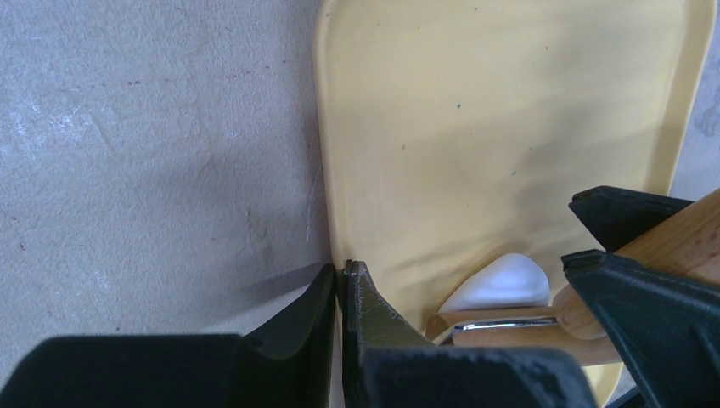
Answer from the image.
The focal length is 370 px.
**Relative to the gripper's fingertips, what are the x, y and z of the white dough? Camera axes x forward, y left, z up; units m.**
(0.041, -0.083, -0.016)

